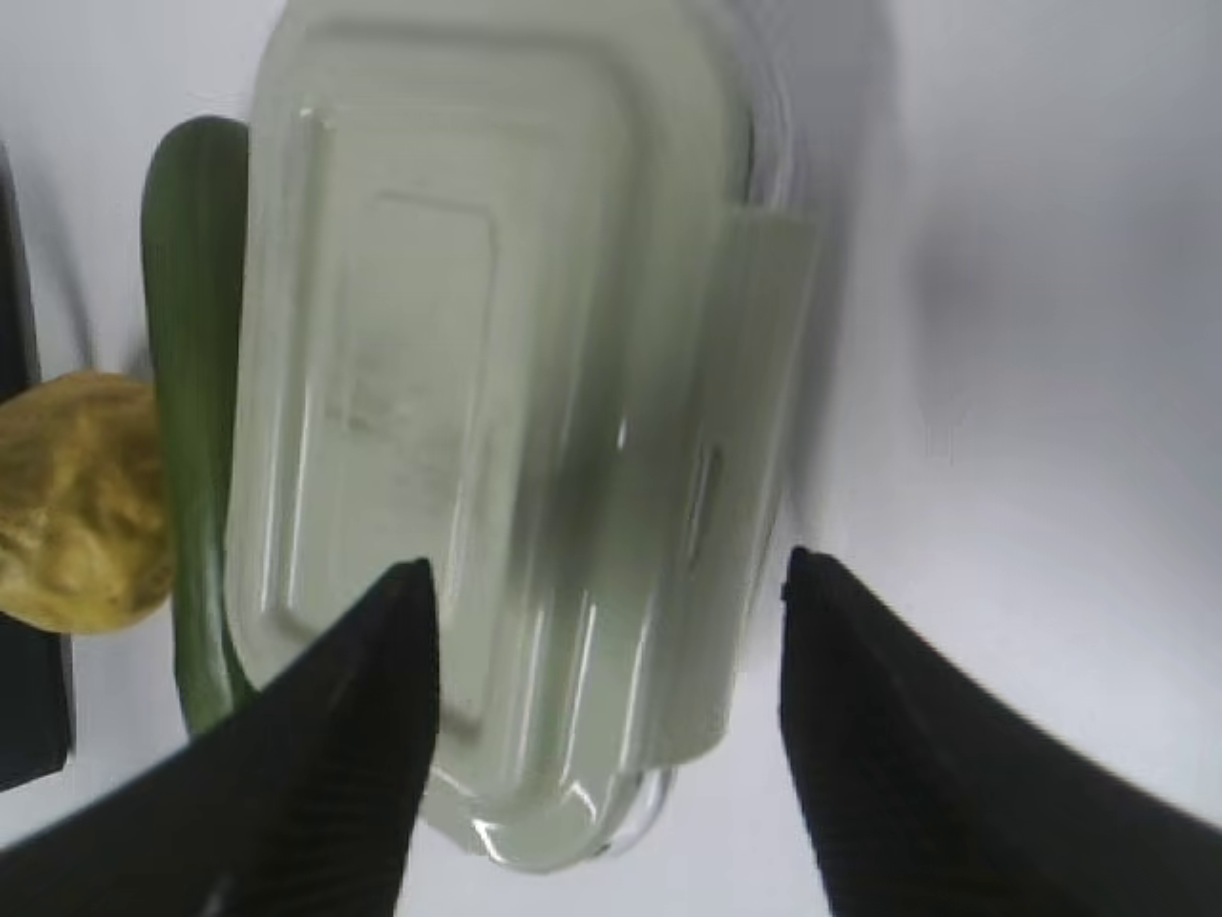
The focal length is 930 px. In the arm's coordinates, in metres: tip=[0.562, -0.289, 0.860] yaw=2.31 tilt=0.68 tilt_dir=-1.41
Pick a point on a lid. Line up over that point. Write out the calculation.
Lid: pixel (499, 344)
Where the gripper would land: (687, 584)
Gap right in the picture ≈ -0.027 m
Gap up in the picture ≈ 0.036 m
Picture right, in the arm's axes = (cos(yaw), sin(yaw)) = (cos(2.31), sin(2.31)) = (-0.674, 0.739)
Picture up, in the arm's axes = (-sin(yaw), cos(yaw)) = (-0.739, -0.674)
Move = gap right × picture right + gap up × picture up = -0.027 × (-0.674, 0.739) + 0.036 × (-0.739, -0.674) = (-0.008, -0.044) m
Target = tip + move = (0.562, -0.289) + (-0.008, -0.044) = (0.554, -0.333) m
Length of the move = √((-0.008)² + (-0.044)²) = 0.045 m
Lined up already (within 0.02 m)? 0.045 ≥ 0.02, so no
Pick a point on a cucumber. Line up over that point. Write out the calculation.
Cucumber: pixel (193, 383)
Where the gripper would land: (687, 584)
Gap right in the picture ≈ -0.141 m
Gap up in the picture ≈ 0.027 m
Picture right, in the arm's axes = (cos(yaw), sin(yaw)) = (cos(2.31), sin(2.31)) = (-0.674, 0.739)
Picture up, in the arm's axes = (-sin(yaw), cos(yaw)) = (-0.739, -0.674)
Move = gap right × picture right + gap up × picture up = -0.141 × (-0.674, 0.739) + 0.027 × (-0.739, -0.674) = (0.075, -0.122) m
Target = tip + move = (0.562, -0.289) + (0.075, -0.122) = (0.637, -0.411) m
Length of the move = √(0.075² + (-0.122)²) = 0.143 m
Lined up already (within 0.02 m)? 0.143 ≥ 0.02, so no
